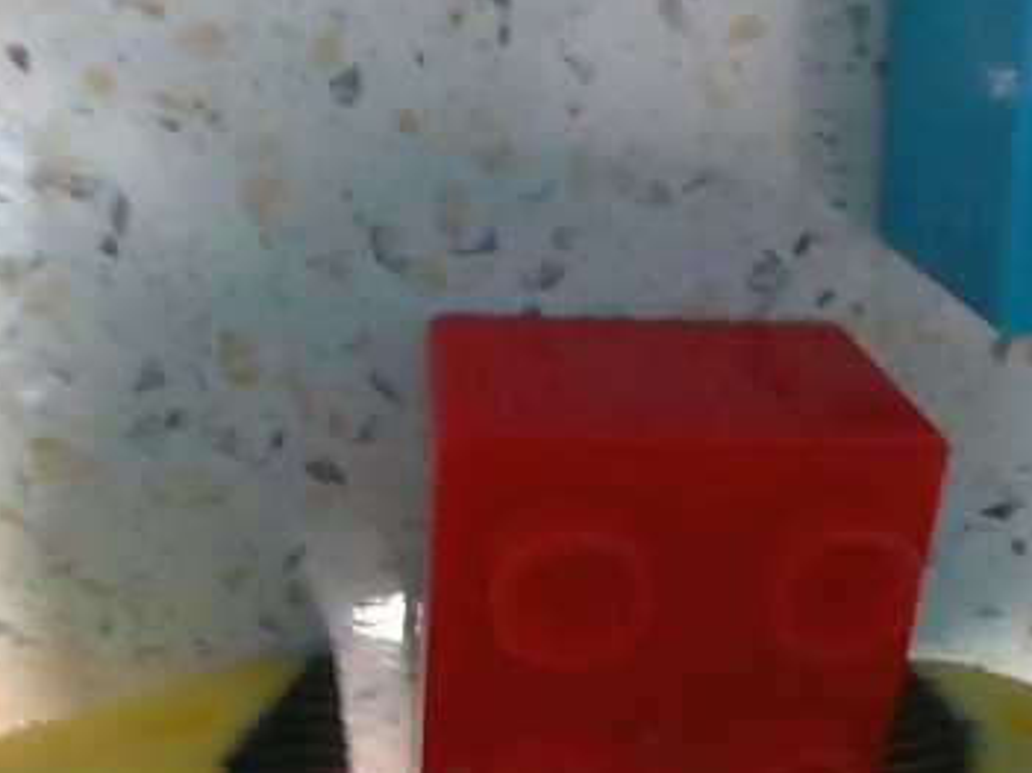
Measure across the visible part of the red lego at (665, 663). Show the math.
Physical size ≈ 3.2 cm
Edge pixels: (428, 657), (901, 670)
Apparent size = √((901 − 428)² + (670 − 657)²) = 473 px
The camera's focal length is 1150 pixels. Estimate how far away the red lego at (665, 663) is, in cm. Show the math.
Depth = focal length × physical size ÷ apparent size = 1150 × 3.2 ÷ 473 = 7.8 cm
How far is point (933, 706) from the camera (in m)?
0.079
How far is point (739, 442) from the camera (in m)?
0.071
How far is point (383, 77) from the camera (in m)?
0.075
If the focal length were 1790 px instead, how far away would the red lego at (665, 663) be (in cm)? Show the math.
Depth = focal length × physical size ÷ apparent size = 1790 × 3.2 ÷ 473 = 12.1 cm
